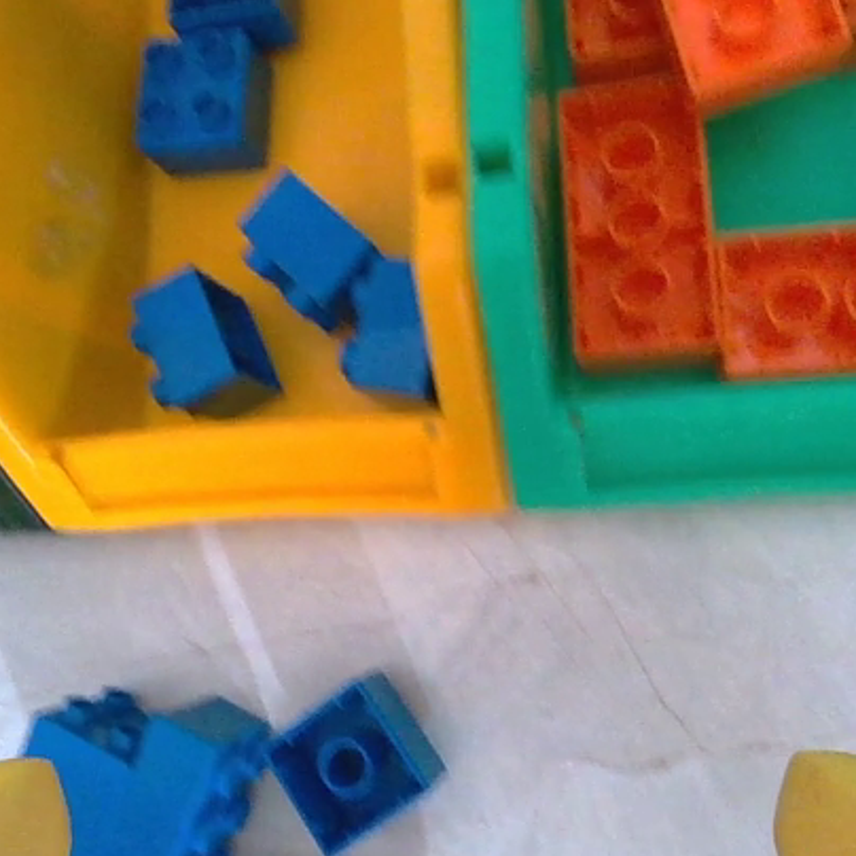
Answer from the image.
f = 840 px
Input: Say someone nudges the yellow-orange bin at (x=41, y=219) straight away from the middle of the picture. Would it slide left or right? Answer in JSON.
Output: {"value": "left"}
Input: When packing items in order from the camera's right side to its left side, would the gripper be packed after the small blue brick at (x=200, y=7)? Answer in JSON.
Output: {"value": "no"}
Input: I want to add a text label beside the small blue brick at (x=200, y=7) on its side facing the gripper. Should it go to the left or right of the small blue brick at (x=200, y=7)? Answer in JSON.
Output: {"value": "right"}
